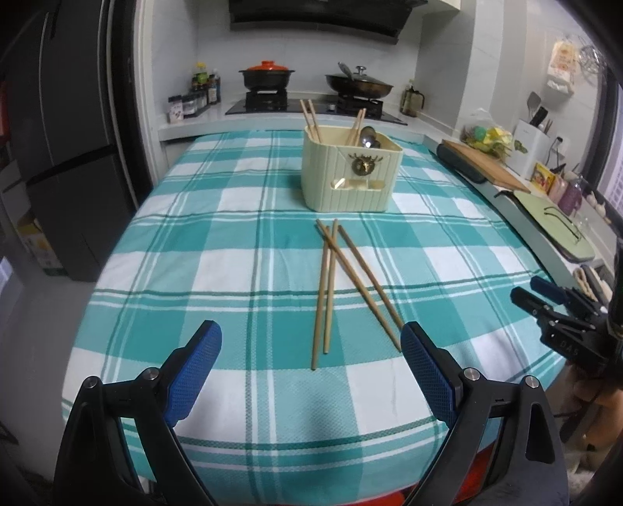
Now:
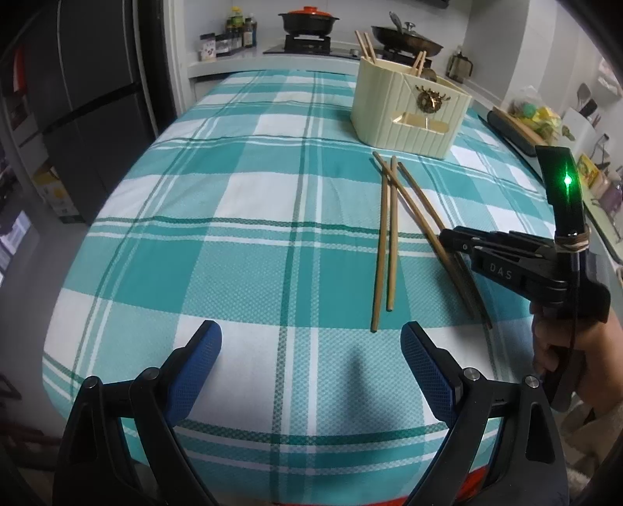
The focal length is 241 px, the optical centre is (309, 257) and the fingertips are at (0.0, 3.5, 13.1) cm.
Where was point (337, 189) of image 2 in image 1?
[285, 259]
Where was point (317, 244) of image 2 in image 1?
[269, 308]
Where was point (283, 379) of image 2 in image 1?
[250, 406]
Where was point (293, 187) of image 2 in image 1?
[250, 261]
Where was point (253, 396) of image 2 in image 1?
[230, 418]
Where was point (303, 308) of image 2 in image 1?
[261, 357]
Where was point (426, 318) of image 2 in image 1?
[356, 357]
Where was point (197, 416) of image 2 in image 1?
[189, 433]
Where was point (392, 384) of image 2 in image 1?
[330, 406]
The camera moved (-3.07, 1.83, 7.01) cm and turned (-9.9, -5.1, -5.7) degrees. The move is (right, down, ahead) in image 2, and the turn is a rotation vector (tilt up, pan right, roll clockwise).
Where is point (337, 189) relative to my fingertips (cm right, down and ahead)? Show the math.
In image 1: (285, 259)
Lens distortion: small
With the camera's turn undone = (285, 259) rotated by (9.9, 5.1, 5.7) degrees = (308, 216)
Parallax in x = 308 − 337 = -29 px
Pixels from centre = 308 − 309 = -1 px
Depth = (focal length × move right − pixels from centre × move ahead) / parallax = (241 × (-3.07) − (-1) × 7.01) / (-29) = (-739.87 − (-7.01)) / (-29) = -732.86 / (-29) = 25.3 cm
Right of the camera ≈ 3.0 cm
Down from the camera ≈ -7.4 cm
Offset = (right, down, depth) − fingertips = (3.0, -7.4, 25.3) − (0.0, 3.5, 13.1) = (3.0, -10.9, 12.2) cm
Between the fingers? no
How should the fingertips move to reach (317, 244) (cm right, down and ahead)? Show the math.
In image 1: (269, 308)
Lens distortion: small
With the camera's turn undone = (269, 308) rotated by (9.9, 5.1, 5.7) degrees = (289, 262)
Parallax in x = 289 − 317 = -28 px
Pixels from centre = 289 − 309 = -20 px
Depth = (focal length × move right − pixels from centre × move ahead) / parallax = (241 × (-3.07) − (-20) × 7.01) / (-28) = (-739.87 − (-140.2)) / (-28) = -599.67 / (-28) = 21.4 cm
Right of the camera = (x − centre x) × depth / focal length = (317 − 309) × 21.4 / 241 = 0.7 cm
Down from the camera = (y − centre y) × depth / focal length = (244 − 257) × 21.4 / 241 = -1.2 cm
Offset = (right, down, depth) − fingertips = (0.7, -1.2, 21.4) − (0.0, 3.5, 13.1) = (0.7, -4.7, 8.3) cm
Between the fingers? no
